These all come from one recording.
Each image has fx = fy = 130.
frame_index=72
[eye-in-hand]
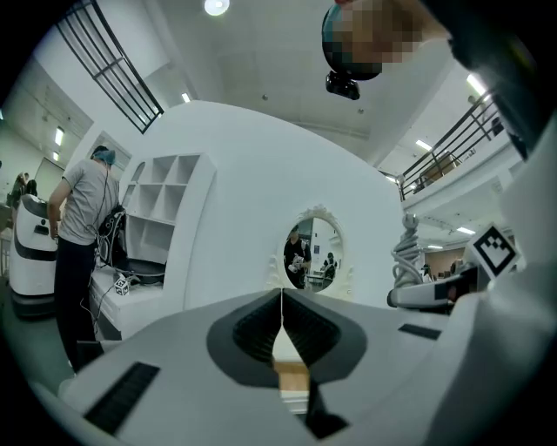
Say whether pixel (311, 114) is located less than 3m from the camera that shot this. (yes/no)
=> No.
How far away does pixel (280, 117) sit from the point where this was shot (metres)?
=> Looks like 4.12m.
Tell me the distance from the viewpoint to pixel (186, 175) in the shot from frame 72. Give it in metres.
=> I'd estimate 1.09m.
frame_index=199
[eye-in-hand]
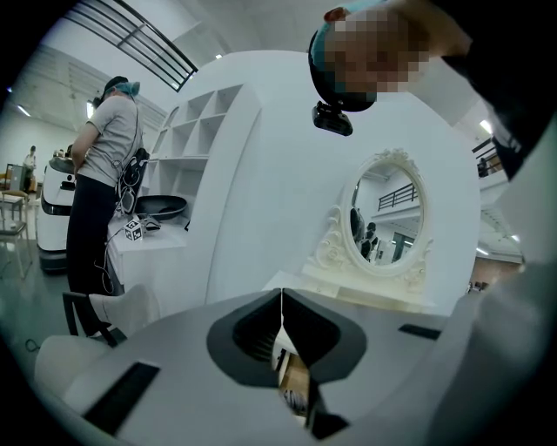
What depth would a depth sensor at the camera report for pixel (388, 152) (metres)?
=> Estimated at 0.53m.
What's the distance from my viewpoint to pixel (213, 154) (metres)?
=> Around 0.64m.
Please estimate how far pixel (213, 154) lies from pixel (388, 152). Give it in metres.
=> Close to 0.96m.
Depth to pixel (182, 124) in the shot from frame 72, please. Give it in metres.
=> Estimated at 1.48m.
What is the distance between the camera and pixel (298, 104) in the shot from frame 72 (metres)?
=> The camera is 3.60m from pixel (298, 104) in the shot from frame 72.
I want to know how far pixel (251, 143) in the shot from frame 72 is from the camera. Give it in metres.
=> 1.26m, roughly.
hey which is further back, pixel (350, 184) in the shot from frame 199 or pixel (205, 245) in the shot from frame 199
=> Pixel (205, 245) in the shot from frame 199 is further.
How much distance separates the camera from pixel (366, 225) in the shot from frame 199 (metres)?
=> Roughly 0.63m.
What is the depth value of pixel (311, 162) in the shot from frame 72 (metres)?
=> Its depth is about 1.17m.
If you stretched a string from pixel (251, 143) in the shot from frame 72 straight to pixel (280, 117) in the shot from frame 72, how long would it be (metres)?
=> ~4.24m
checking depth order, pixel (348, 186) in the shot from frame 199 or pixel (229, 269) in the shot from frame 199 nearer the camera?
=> Looks like pixel (348, 186) in the shot from frame 199.
